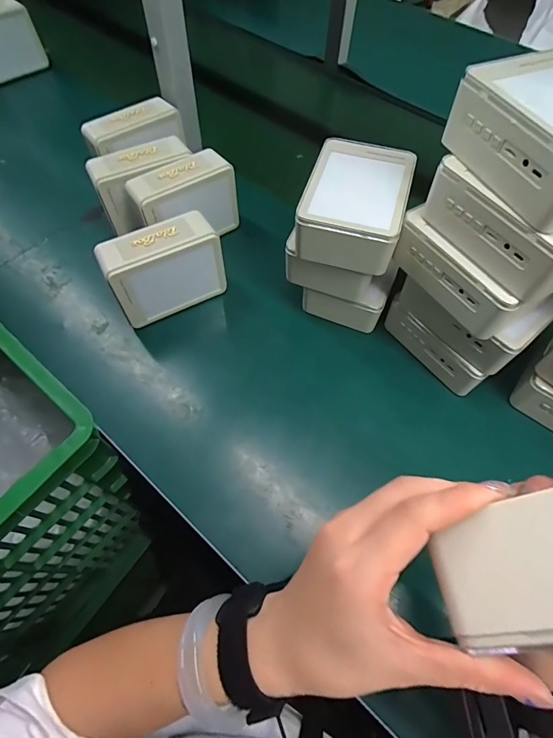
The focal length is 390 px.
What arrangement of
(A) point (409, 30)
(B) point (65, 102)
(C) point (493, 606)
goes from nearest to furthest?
(C) point (493, 606) → (B) point (65, 102) → (A) point (409, 30)

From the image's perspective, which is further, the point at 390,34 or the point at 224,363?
the point at 390,34

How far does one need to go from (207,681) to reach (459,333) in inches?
15.00

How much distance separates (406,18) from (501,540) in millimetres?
1469

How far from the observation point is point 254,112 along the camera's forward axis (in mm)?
828

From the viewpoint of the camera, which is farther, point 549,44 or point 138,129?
point 549,44

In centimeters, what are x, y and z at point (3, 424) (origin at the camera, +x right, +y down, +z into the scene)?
(-36.0, 7.3, 51.2)

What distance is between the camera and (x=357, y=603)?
17.0 centimetres

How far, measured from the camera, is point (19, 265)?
1.837 feet

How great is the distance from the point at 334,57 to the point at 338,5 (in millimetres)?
87

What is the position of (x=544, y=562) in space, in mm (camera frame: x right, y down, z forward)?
(109, 79, 158)

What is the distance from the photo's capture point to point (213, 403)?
51.2 cm

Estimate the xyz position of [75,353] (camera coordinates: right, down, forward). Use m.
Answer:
(-0.261, -0.021, 0.506)

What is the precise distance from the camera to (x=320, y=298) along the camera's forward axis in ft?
1.643

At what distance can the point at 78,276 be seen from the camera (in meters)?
0.560

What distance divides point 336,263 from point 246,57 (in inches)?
36.70

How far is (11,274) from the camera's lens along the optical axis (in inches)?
21.68

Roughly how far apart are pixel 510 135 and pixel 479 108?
3.6 cm

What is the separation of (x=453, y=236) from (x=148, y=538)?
0.676 meters

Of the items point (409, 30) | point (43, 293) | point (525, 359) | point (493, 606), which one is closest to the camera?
point (493, 606)

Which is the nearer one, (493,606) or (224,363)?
(493,606)

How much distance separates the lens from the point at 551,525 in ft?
0.524

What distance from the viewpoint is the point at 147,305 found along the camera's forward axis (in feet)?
1.612
